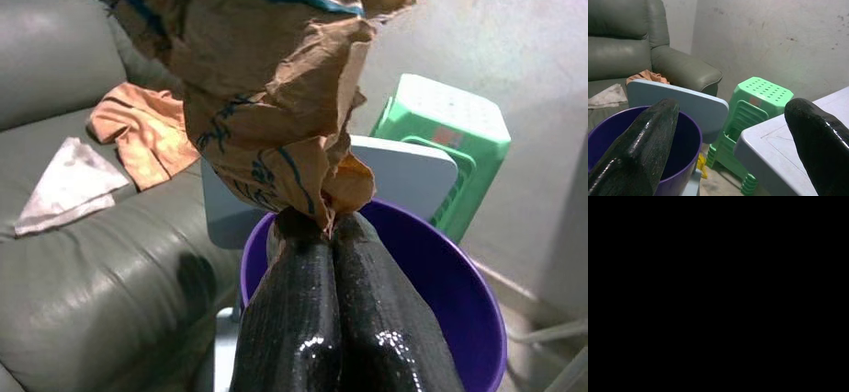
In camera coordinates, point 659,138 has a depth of 0.071 m.
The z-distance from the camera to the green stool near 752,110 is 0.817 m.
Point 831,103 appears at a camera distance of 0.509 m.
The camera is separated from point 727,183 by 1.004 m.
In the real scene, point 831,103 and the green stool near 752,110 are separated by 0.358 m, point to point.
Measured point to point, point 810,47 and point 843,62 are 0.171 m apart.
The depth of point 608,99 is 0.823 m.
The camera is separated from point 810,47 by 0.879 m.
